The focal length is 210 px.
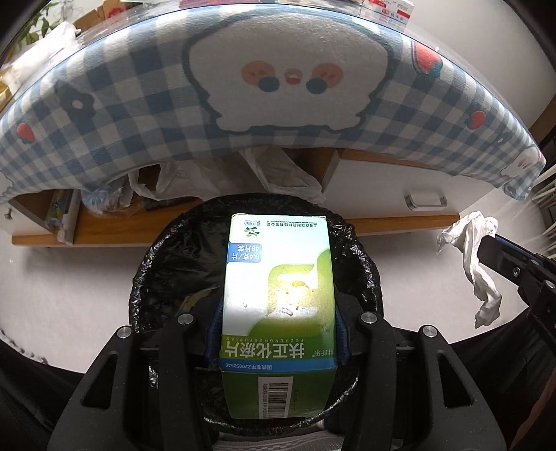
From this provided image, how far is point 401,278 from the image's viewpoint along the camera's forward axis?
1.614ft

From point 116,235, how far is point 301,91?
379mm

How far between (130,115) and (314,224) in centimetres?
12.4

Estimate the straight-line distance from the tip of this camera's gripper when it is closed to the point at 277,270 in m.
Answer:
0.04

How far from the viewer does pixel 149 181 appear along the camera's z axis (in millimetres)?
290

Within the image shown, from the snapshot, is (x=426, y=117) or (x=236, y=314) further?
(x=426, y=117)

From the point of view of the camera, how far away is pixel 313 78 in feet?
0.29

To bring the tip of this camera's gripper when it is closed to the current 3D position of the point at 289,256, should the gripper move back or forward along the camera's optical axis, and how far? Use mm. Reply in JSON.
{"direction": "back", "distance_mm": 36}

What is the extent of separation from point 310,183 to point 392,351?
221 mm

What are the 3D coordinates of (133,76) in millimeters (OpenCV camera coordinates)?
(-72, -77, 69)

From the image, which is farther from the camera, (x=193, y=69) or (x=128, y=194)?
(x=128, y=194)

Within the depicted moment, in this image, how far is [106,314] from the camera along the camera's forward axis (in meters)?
0.38

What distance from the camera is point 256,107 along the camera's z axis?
10.7 centimetres

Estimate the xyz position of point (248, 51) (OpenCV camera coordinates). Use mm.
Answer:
(-13, -81, 72)

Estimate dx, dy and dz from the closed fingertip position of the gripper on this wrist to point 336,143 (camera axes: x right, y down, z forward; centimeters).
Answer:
(4.4, -9.6, 1.3)

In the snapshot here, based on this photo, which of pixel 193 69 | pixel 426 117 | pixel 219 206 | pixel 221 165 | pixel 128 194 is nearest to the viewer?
pixel 193 69

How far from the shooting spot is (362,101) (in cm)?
10.1

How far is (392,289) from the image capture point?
0.48m

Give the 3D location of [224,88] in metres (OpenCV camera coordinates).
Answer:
(-0.027, -0.073, 0.092)

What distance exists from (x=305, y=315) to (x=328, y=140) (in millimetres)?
115

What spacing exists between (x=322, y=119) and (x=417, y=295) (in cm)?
57.2

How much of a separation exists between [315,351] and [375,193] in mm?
257

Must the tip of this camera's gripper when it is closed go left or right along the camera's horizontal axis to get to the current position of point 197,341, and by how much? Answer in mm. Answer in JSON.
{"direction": "left", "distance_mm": 29}

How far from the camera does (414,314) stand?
0.46 meters

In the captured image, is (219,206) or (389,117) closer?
(389,117)

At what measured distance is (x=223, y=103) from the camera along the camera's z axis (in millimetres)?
101

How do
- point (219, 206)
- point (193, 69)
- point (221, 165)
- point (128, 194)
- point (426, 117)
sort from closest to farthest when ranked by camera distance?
point (193, 69), point (426, 117), point (219, 206), point (221, 165), point (128, 194)
